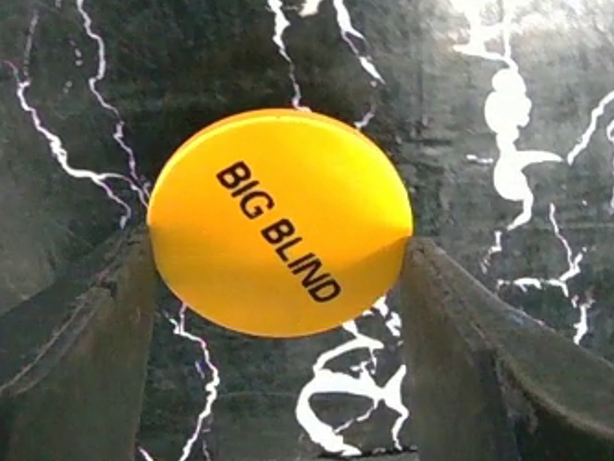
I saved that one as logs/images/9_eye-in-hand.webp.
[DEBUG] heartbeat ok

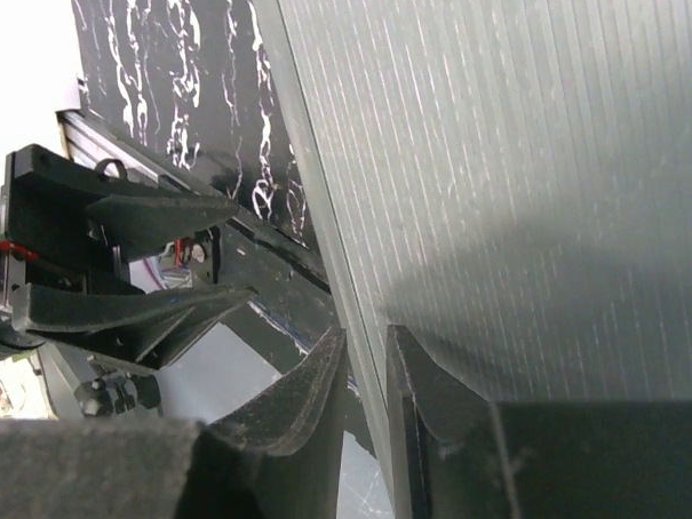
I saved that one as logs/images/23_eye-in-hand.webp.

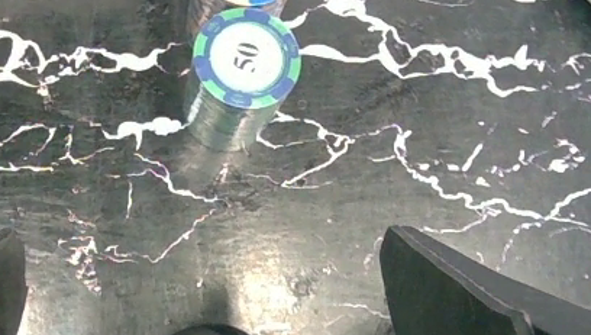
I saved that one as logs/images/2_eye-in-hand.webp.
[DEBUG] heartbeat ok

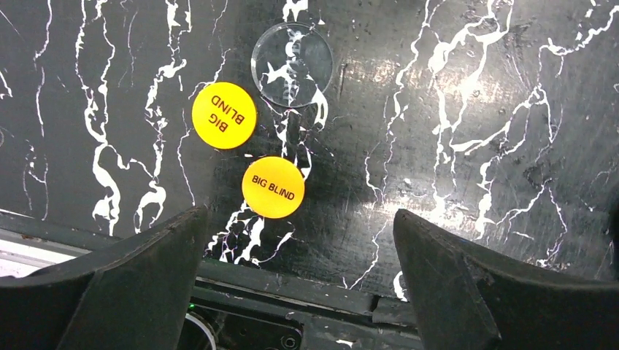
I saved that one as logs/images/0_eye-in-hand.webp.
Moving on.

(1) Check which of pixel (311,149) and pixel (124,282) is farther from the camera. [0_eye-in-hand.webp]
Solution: Pixel (311,149)
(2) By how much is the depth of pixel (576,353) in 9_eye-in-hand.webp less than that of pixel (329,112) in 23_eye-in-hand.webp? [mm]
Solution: 66 millimetres
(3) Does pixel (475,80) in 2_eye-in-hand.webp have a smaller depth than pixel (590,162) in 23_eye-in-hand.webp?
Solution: No
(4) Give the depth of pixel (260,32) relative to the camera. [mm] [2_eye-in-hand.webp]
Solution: 233 millimetres
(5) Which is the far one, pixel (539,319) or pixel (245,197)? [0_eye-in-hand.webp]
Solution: Pixel (245,197)
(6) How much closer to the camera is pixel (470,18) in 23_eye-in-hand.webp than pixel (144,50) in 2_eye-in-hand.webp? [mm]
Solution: 171 millimetres
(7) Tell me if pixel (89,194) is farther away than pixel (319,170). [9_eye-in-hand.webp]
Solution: Yes
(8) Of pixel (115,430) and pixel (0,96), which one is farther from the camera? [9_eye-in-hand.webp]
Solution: Pixel (0,96)
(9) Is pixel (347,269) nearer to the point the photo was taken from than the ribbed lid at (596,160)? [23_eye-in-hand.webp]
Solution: No
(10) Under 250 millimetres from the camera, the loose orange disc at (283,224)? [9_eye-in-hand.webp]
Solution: Yes
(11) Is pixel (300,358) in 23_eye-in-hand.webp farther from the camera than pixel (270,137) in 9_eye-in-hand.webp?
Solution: Yes
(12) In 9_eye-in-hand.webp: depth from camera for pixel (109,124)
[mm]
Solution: 153 millimetres
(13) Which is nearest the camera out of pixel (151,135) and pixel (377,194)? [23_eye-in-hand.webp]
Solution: Pixel (377,194)
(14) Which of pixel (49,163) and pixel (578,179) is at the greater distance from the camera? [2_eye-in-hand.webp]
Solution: Pixel (578,179)
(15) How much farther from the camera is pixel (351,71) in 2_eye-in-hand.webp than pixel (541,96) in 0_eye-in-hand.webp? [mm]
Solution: 99 millimetres
